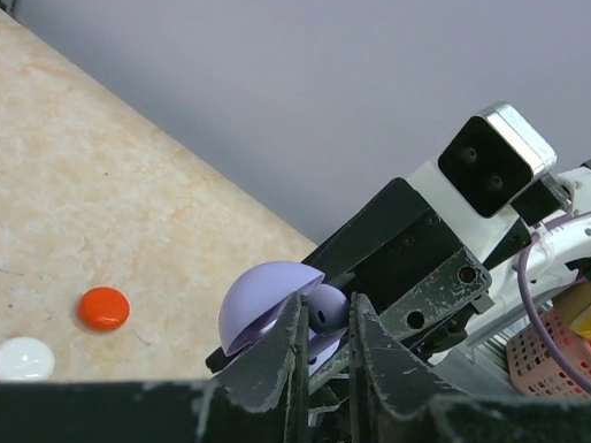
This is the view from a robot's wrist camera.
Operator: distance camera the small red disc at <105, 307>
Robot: 46.1 cm or so.
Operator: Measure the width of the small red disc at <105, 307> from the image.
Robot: 4.7 cm, roughly.
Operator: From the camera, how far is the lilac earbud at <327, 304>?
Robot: Maybe 13.9 cm.
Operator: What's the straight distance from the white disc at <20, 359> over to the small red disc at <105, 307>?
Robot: roughly 9.3 cm
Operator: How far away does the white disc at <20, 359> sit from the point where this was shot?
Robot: Close to 38.1 cm.
